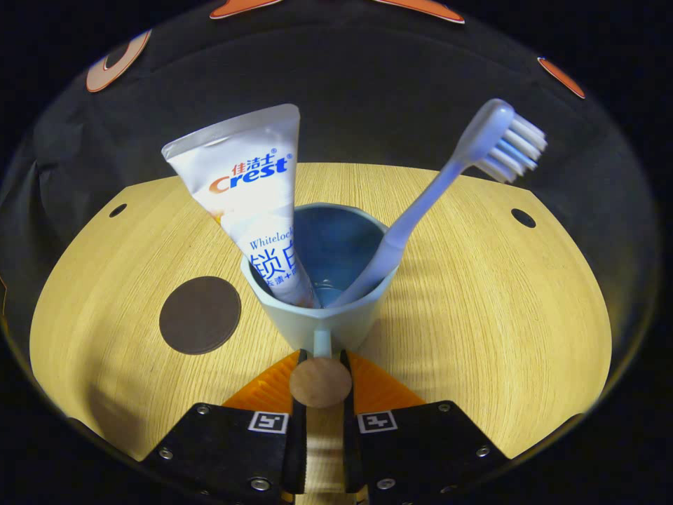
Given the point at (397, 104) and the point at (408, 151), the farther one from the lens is the point at (408, 151).
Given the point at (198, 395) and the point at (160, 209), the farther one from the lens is the point at (160, 209).
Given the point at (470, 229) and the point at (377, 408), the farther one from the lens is the point at (470, 229).
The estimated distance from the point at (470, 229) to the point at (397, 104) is 22.7 cm.
